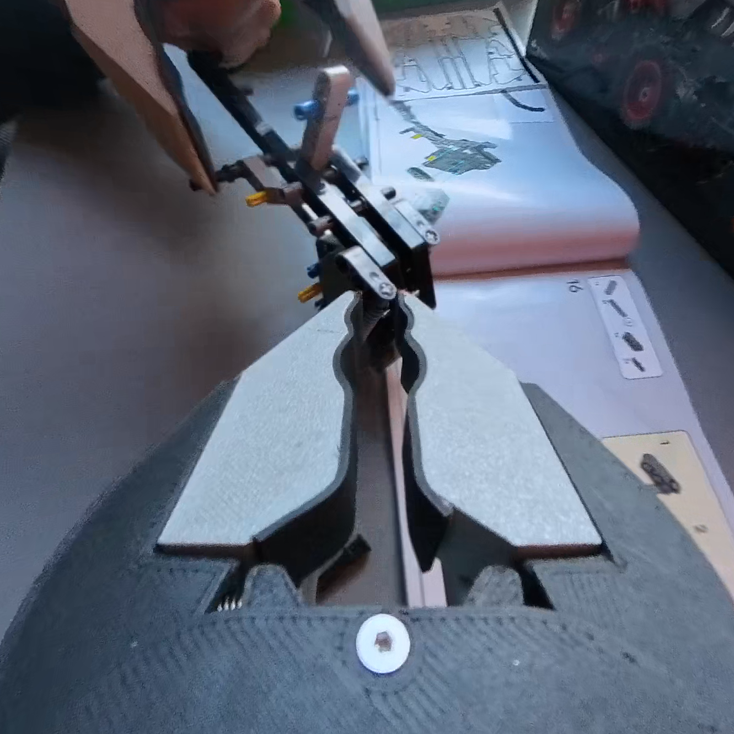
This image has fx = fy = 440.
Identify the one closer to the camera: the point at x=58, y=86 or the point at x=643, y=229.

the point at x=643, y=229

Guess how far the point at x=530, y=501 is from the lens. In inches, please.

around 2.8 inches

I need to know: is the point at x=318, y=94 nearer the camera than the point at x=707, y=156 is? Return a boolean.

true

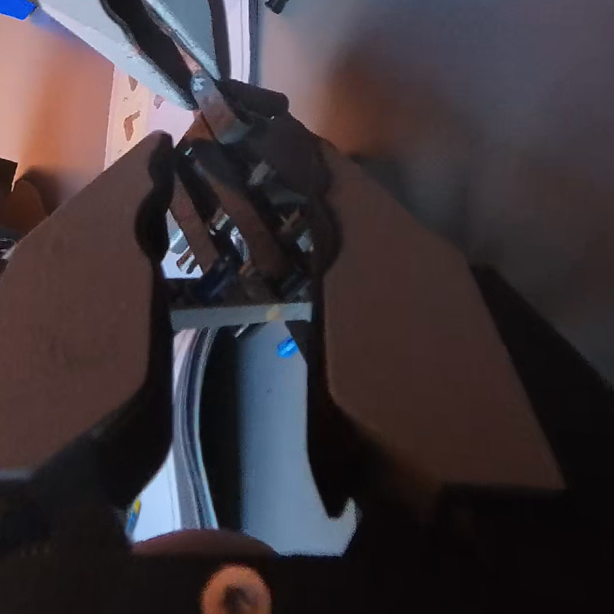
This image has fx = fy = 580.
Identify the one closer to the camera: the point at x=151, y=297 or the point at x=546, y=225.

the point at x=151, y=297

Guess how far the point at x=411, y=249 is from the lens. In inches, please.

around 3.9 inches

I need to know: is the point at x=315, y=270 nearer the camera than the point at x=395, y=171 is? Return a boolean.

true

